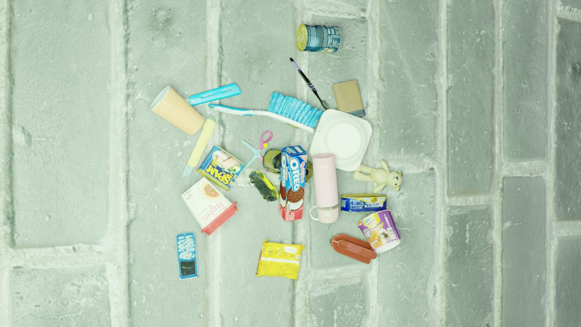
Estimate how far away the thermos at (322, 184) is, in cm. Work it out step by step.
Opposite edges: (324, 153), (324, 223)
Real span across the line of sight ≈ 20.2 cm
Span in pixels = 223 - 153 = 70 px
Focal length ≈ 420 px
Depth = focal length × real span / span in pixels = 420 × 20.2 / 70 = 121.2 cm
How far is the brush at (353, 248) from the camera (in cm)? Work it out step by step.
Opposite edges: (330, 239), (377, 256)
Real span across the line of sight ≈ 14.7 cm
Span in pixels = √((377 - 330)² + (256 - 239)²) = 50 px
Depth = focal length × real span / span in pixels = 420 × 14.7 / 50 = 123.5 cm
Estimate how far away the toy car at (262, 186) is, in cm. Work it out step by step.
Opposite edges: (252, 171), (275, 200)
Real span across the line of sight ≈ 10.4 cm
Span in pixels = √((275 - 252)² + (200 - 171)²) = 37 px
Depth = focal length × real span / span in pixels = 420 × 10.4 / 37 = 118.1 cm
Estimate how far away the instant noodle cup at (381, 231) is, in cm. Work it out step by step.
Opposite edges: (372, 213), (386, 251)
Real span across the line of sight ≈ 11.9 cm
Span in pixels = √((386 - 372)² + (251 - 213)²) = 40 px
Depth = focal length × real span / span in pixels = 420 × 11.9 / 40 = 125.0 cm
